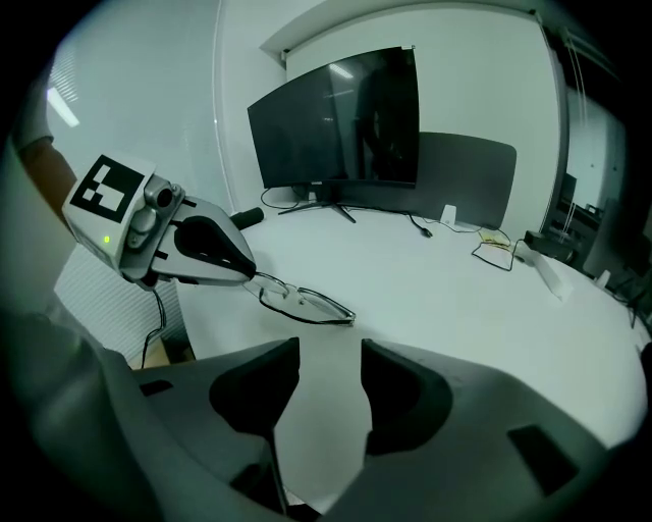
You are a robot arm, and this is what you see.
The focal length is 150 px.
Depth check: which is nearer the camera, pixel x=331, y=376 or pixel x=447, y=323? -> Pixel x=331, y=376.
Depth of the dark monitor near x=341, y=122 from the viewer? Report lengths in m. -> 0.344 m.
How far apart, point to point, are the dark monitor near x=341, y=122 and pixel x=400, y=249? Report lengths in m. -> 0.382 m.
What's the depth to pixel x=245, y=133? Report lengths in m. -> 0.631 m.
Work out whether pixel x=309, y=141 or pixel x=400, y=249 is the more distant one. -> Pixel x=309, y=141.
